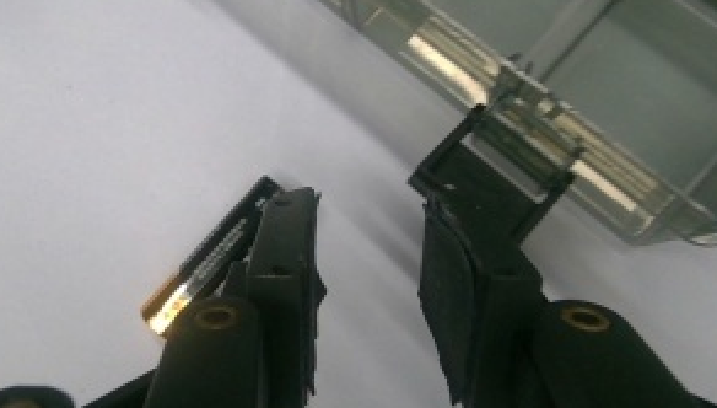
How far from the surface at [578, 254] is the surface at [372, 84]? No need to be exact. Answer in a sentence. It comes to 3 inches.
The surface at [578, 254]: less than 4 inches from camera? nope
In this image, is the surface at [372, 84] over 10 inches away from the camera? nope
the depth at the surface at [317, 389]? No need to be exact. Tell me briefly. Close to 5 inches.
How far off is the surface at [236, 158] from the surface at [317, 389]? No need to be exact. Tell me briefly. About 3 inches.
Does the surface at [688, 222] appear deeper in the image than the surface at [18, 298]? nope
